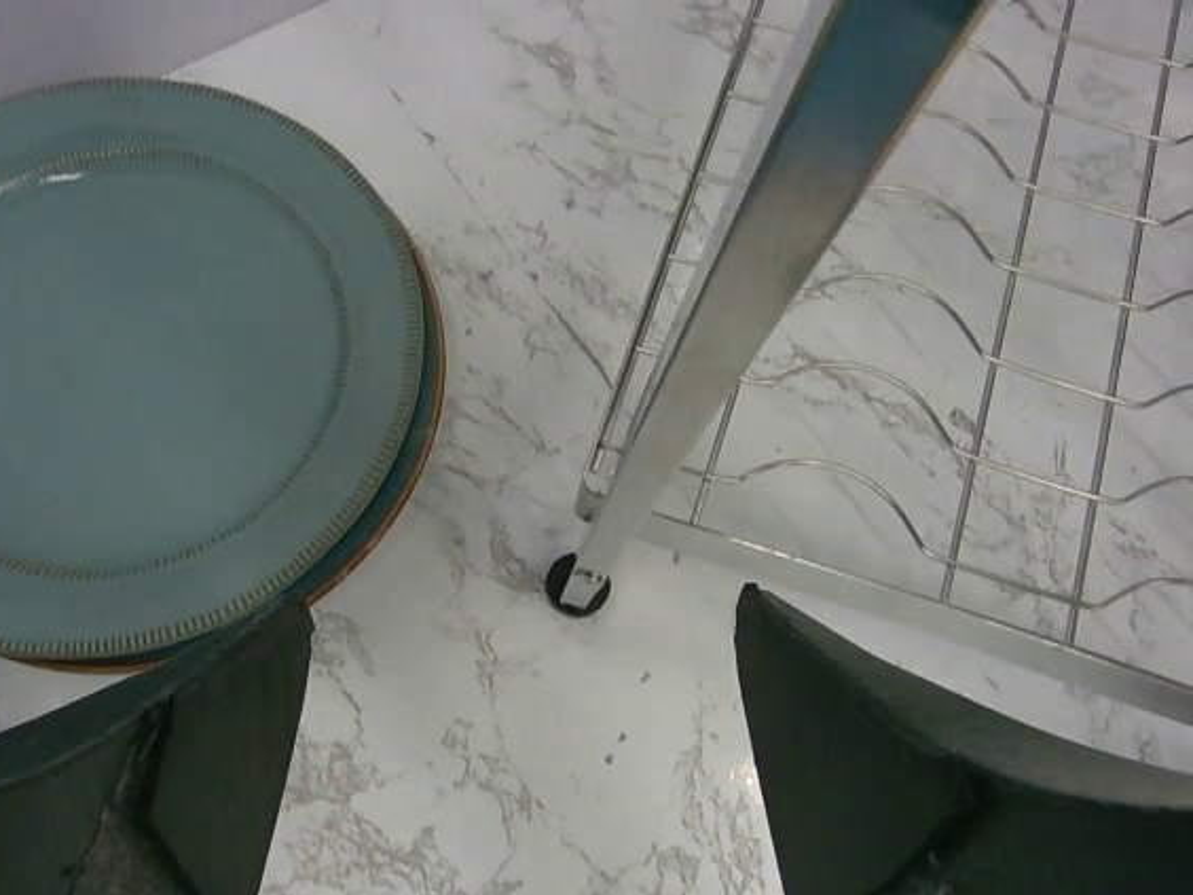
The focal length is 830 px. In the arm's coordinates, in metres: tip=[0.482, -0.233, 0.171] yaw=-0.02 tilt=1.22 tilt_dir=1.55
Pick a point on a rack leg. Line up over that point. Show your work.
Rack leg: at (866, 58)
Where the gripper would land: (523, 707)
Offset right in the picture ≈ 0.028 m
Offset up in the picture ≈ 0.022 m
Picture right, in the arm's axes = (cos(yaw), sin(yaw)) = (cos(-0.02), sin(-0.02)) = (1.000, -0.020)
Picture up, in the arm's axes = (-sin(yaw), cos(yaw)) = (0.020, 1.000)
Move = offset right · picture right + offset up · picture up = 0.028 · (1.000, -0.020) + 0.022 · (0.020, 1.000) = (0.028, 0.021) m
Target = tip + move = (0.482, -0.233) + (0.028, 0.021) = (0.510, -0.212) m
Distance to move = √(0.028² + 0.021²) = 0.035 m
Already lined up (within 0.02 m)? 0.035 ≥ 0.02, so no
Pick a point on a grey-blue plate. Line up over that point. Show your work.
Grey-blue plate: at (132, 305)
Where the gripper would land: (523, 707)
Offset right in the picture ≈ -0.145 m
Offset up in the picture ≈ 0.142 m
Picture right, in the arm's axes = (cos(yaw), sin(yaw)) = (cos(-0.02), sin(-0.02)) = (1.000, -0.020)
Picture up, in the arm's axes = (-sin(yaw), cos(yaw)) = (0.020, 1.000)
Move = offset right · picture right + offset up · picture up = -0.145 · (1.000, -0.020) + 0.142 · (0.020, 1.000) = (-0.142, 0.145) m
Target = tip + move = (0.482, -0.233) + (-0.142, 0.145) = (0.340, -0.088) m
Distance to move = √((-0.142)² + 0.145²) = 0.203 m
Already lined up (within 0.02 m)? 0.203 ≥ 0.02, so no
